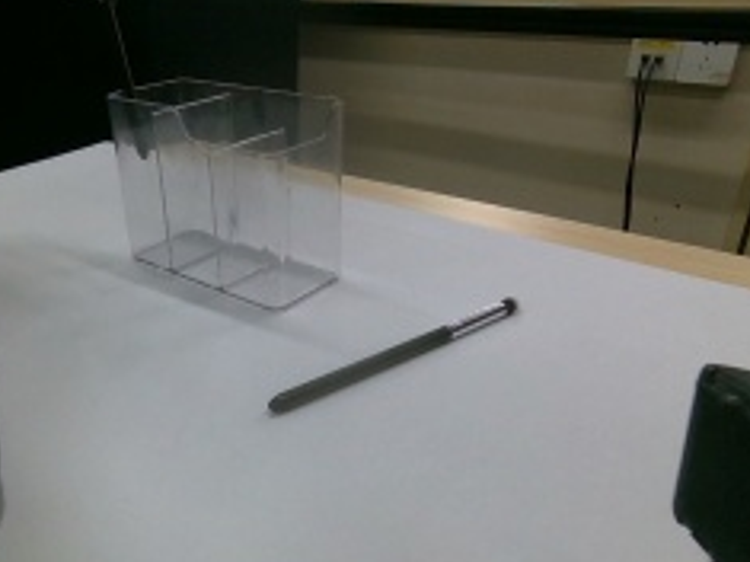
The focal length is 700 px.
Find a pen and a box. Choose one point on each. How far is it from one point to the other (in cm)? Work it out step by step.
Pen: pixel (390, 356), depth: about 31.8 cm
Box: pixel (228, 189), depth: about 35.1 cm
Difference across the image: about 11.3 cm
Depth difference = 35.1 - 31.8 = 3.3 cm
Distance = sqrt(difference across the image^2 + depth difference^2) = sqrt(11.3^2 + 3.3^2) = 11.8 cm
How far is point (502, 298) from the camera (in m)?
0.372
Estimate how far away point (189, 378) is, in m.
0.318
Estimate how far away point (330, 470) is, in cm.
25.9
